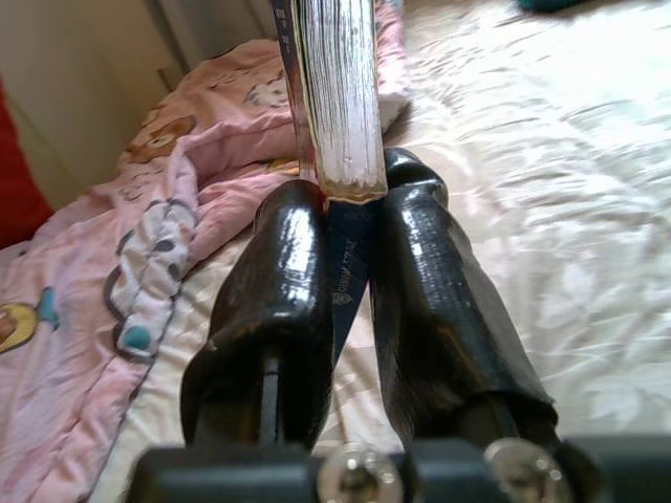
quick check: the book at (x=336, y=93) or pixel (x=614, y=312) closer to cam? The book at (x=336, y=93), by the look of it.
